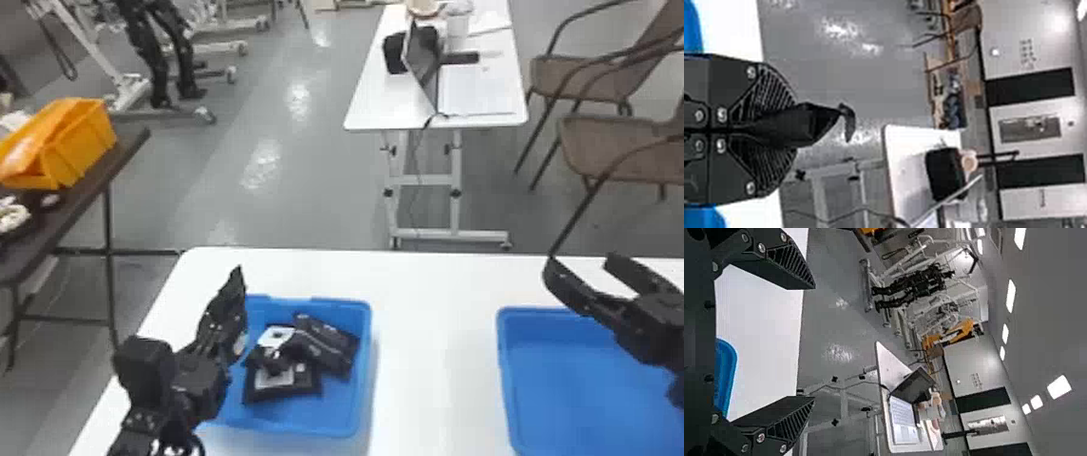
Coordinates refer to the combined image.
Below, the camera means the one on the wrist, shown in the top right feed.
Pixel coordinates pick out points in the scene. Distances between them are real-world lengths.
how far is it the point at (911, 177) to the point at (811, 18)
4.9 ft
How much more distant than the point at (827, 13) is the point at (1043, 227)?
15.8 ft
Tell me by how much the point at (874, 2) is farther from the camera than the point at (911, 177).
6.9 ft
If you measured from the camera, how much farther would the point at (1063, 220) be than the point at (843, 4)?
14.7 ft
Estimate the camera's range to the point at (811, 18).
8.1 ft
